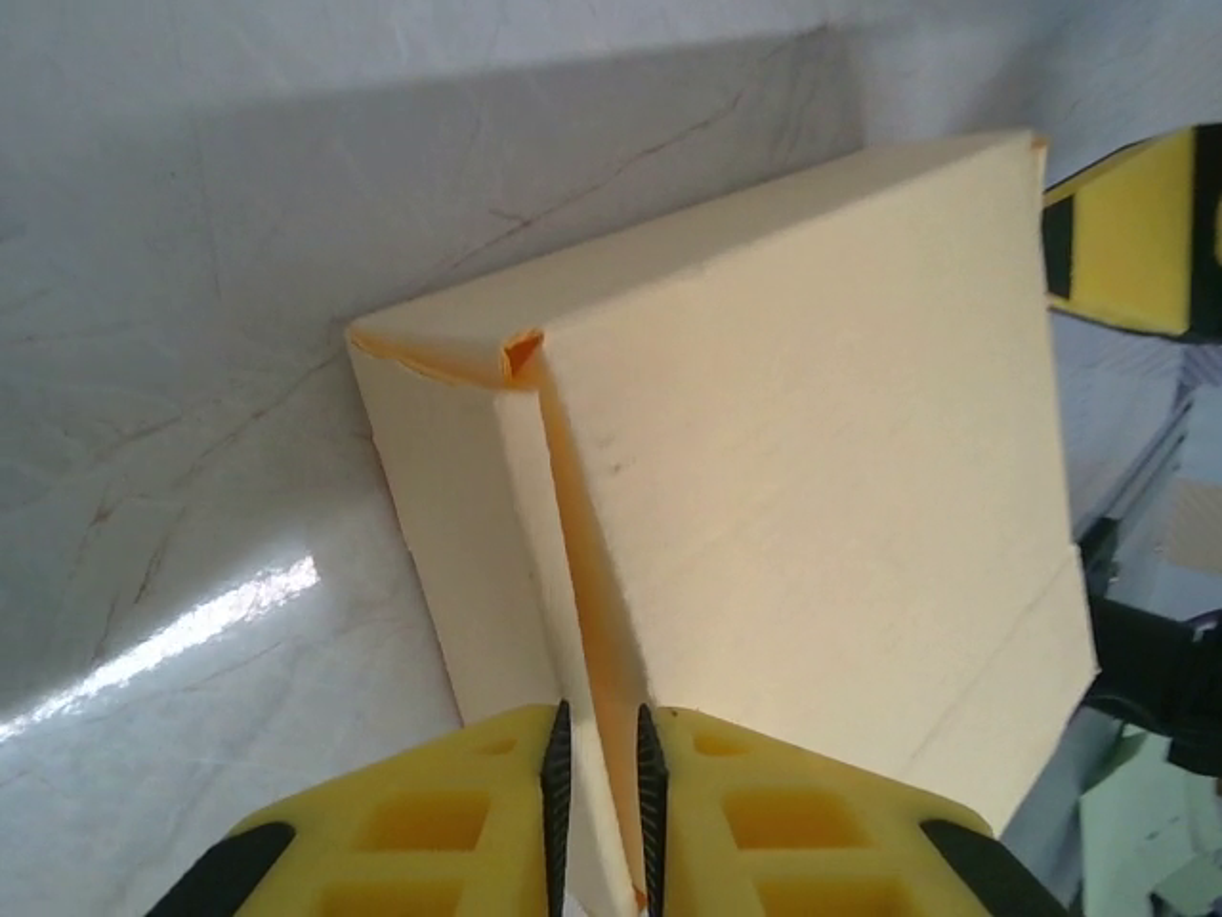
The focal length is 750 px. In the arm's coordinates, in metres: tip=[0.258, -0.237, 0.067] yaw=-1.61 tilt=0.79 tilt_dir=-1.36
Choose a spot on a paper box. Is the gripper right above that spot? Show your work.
Paper box: at (802, 440)
Going straight down, the gripper lands at: (486, 668)
Offset right in the picture ≈ 0.044 m
Offset up in the picture ≈ 0.031 m
Picture right, in the arm's axes = (cos(yaw), sin(yaw)) = (cos(-1.61), sin(-1.61)) = (-0.039, -0.999)
Picture up, in the arm's axes = (-sin(yaw), cos(yaw)) = (0.999, -0.039)
Move = offset right × picture right + offset up × picture up = 0.044 × (-0.039, -0.999) + 0.031 × (0.999, -0.039) = (0.029, -0.045) m
Goal = tip + move = (0.258, -0.237) + (0.029, -0.045) = (0.287, -0.282) m
Length of the move = √(0.029² + (-0.045)²) = 0.054 m
Lined up (within 0.02 m)? 0.054 ≥ 0.02, so no
